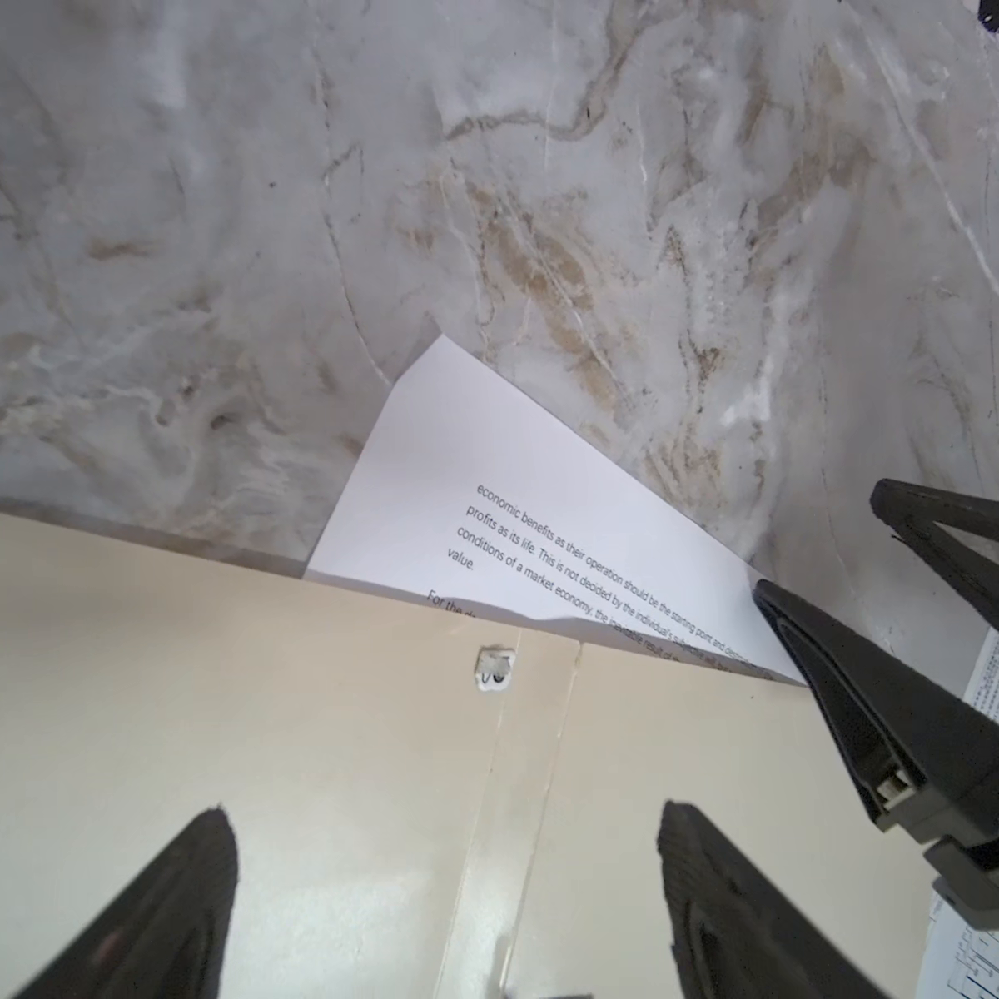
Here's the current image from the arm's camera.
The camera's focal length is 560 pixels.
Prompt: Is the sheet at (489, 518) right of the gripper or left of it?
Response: right

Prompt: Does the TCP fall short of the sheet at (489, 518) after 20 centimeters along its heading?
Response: no

